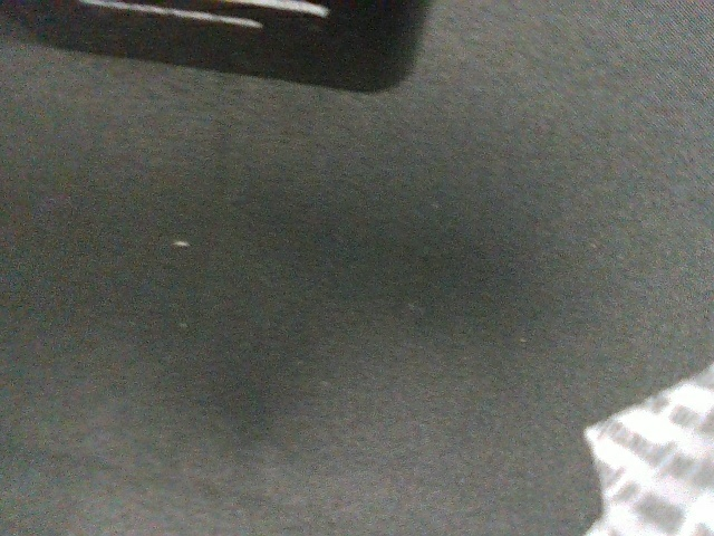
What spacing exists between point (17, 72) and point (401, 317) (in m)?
0.109

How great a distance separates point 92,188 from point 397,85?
7.7 centimetres

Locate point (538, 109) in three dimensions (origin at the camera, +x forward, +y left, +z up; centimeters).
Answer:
(16.3, -4.3, 3.8)

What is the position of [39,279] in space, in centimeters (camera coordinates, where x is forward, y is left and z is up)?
(16.4, 7.7, -0.3)

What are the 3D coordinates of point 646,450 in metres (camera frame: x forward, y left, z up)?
(0.165, -0.069, -0.044)

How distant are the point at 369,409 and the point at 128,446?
0.193ft

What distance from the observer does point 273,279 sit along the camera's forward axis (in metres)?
0.164

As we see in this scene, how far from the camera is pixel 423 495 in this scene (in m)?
0.165

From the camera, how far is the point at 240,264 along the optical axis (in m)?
0.164

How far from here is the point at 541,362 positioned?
16.5 cm

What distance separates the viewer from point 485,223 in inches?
6.45

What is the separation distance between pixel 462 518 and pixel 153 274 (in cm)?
9.5

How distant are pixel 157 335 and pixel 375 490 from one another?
6.5cm

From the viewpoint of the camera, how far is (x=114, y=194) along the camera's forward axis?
0.164 metres

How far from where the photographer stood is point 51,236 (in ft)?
0.539

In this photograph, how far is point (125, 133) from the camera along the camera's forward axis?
0.164m

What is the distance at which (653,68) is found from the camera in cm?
16.3

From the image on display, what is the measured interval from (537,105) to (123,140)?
0.099 m
